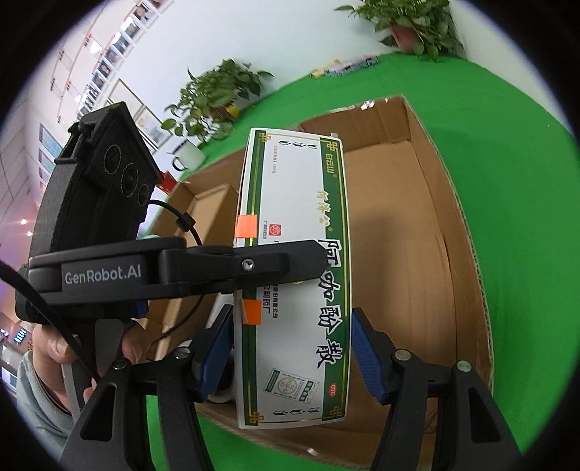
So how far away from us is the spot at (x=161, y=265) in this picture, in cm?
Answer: 6.1 cm
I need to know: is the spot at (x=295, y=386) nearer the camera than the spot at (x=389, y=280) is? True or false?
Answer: True
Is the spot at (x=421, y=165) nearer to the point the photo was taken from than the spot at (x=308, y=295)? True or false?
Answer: False
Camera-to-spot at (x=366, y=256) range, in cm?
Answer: 20.0 cm
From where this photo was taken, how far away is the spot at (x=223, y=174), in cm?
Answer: 38.1 cm
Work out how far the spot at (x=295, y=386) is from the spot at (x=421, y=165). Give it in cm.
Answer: 25.8 cm
